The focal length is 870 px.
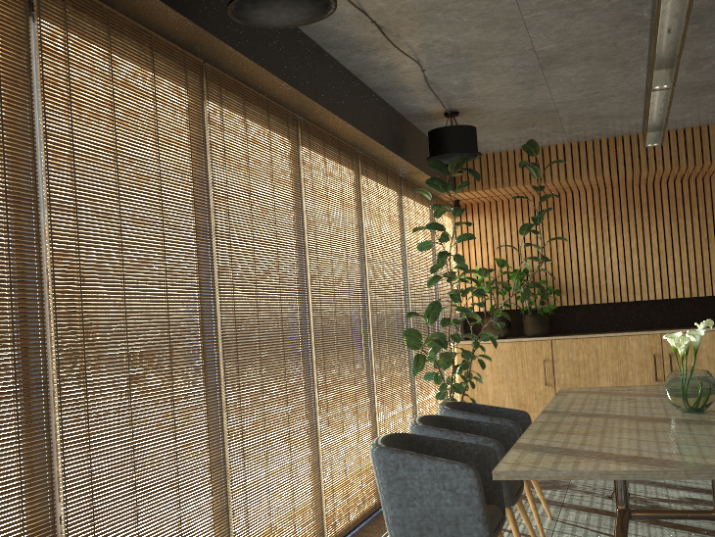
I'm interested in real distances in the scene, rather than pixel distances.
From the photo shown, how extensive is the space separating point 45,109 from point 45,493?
148 centimetres

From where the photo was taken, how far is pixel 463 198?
11157 mm

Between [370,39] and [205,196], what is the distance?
1955mm

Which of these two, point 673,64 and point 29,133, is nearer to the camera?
point 29,133

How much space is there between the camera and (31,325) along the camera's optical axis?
3.17 metres

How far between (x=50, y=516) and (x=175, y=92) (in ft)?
7.28

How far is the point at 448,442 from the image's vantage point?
16.7 ft

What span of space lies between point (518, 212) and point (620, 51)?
480cm

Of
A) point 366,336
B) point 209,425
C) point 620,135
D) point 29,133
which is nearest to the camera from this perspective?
point 29,133

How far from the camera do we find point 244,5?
3.94m

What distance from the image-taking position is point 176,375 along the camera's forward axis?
4174 mm

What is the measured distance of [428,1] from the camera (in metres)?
5.32

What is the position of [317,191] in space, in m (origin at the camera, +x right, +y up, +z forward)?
(-0.29, 0.57, 6.42)

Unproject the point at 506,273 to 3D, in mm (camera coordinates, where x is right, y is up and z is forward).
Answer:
(1890, -71, 11138)

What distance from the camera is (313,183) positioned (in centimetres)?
635

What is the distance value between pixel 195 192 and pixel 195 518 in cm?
167

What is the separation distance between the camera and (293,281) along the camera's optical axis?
228 inches

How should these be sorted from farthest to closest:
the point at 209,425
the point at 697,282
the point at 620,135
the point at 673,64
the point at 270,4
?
the point at 697,282 > the point at 620,135 > the point at 673,64 > the point at 209,425 > the point at 270,4

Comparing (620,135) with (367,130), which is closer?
(367,130)

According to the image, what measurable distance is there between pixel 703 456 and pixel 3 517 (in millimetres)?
2811

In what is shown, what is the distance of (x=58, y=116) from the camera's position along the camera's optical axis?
3443 mm

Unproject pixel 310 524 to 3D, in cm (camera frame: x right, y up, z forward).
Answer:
(-31, -170, 571)

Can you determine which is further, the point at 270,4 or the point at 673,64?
the point at 673,64
